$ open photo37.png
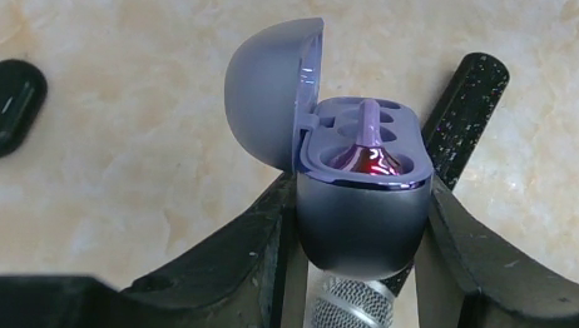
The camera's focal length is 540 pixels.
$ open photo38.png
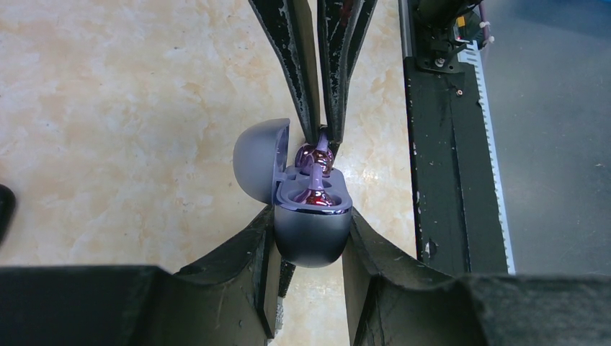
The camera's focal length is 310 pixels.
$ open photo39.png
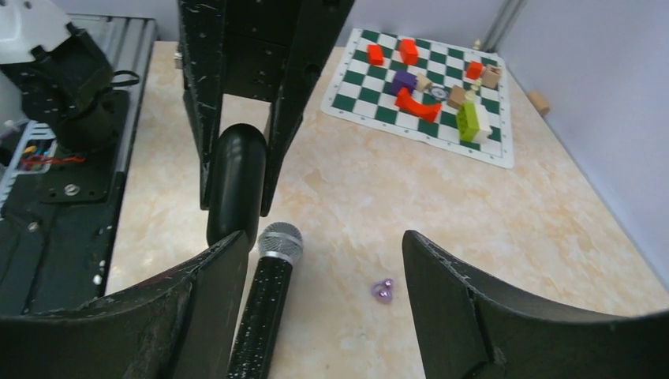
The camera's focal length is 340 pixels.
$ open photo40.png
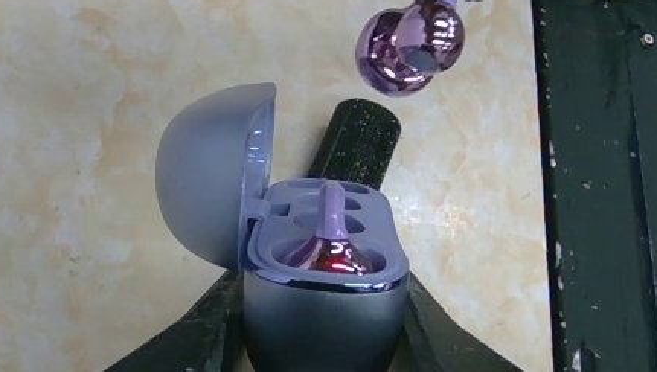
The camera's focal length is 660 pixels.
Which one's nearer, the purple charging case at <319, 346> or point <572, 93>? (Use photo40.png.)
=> The closer one is the purple charging case at <319, 346>.
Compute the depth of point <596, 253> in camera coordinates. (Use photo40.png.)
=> Roughly 0.400 m.
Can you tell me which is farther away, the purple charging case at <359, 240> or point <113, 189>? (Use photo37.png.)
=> Point <113, 189> is the farther one.
